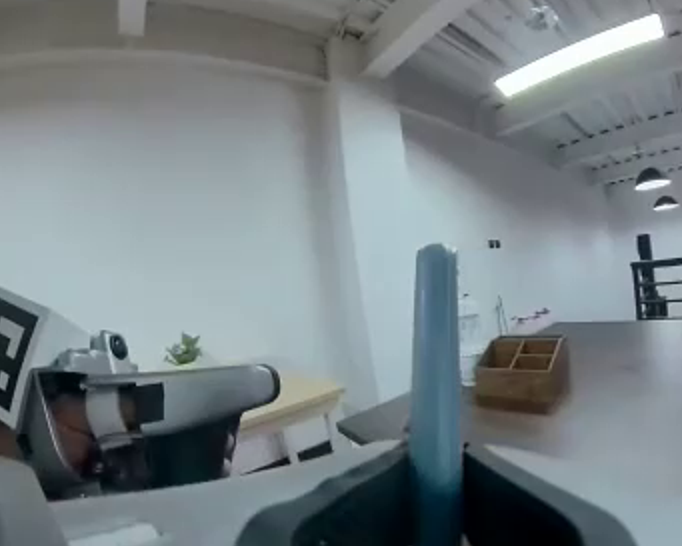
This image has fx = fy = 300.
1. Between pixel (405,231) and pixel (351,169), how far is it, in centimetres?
The distance is about 56.7 cm.
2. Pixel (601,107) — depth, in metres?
Its depth is about 2.653 m.
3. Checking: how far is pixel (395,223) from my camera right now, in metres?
The camera is 2.108 m from pixel (395,223).
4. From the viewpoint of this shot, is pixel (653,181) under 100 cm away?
no
